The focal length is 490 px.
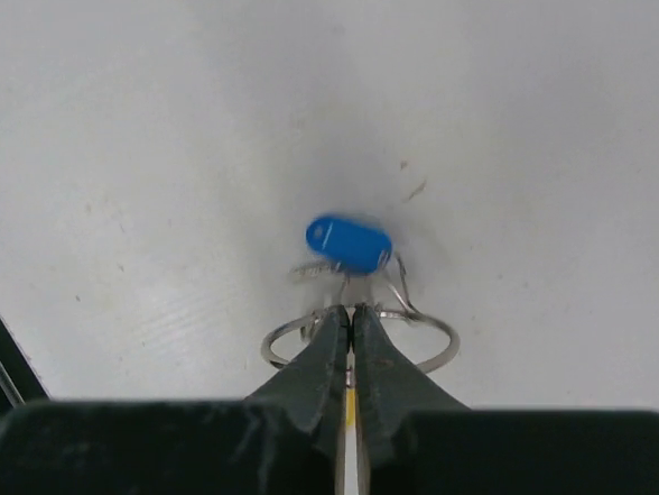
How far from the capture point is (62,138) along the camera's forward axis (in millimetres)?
257

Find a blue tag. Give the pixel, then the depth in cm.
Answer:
(349,244), 26.3 cm

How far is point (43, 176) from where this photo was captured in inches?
10.22

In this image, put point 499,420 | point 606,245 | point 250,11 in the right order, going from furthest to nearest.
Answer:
point 606,245, point 250,11, point 499,420

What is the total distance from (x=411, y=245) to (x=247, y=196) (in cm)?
9.5

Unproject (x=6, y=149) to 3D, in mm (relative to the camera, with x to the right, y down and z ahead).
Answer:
(-165, -50, 257)

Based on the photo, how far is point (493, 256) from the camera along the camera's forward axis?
275mm

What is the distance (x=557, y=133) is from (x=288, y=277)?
17.2 centimetres

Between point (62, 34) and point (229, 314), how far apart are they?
0.166 meters

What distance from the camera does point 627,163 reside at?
0.271 meters

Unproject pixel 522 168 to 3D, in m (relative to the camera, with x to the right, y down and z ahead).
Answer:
(0.110, -0.044, 0.269)

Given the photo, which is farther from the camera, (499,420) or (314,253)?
(314,253)

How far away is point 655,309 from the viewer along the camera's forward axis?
283mm

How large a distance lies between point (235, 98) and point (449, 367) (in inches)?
7.61

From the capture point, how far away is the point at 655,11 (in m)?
0.260

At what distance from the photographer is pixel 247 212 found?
10.47 inches

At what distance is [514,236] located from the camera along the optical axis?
27.4 centimetres
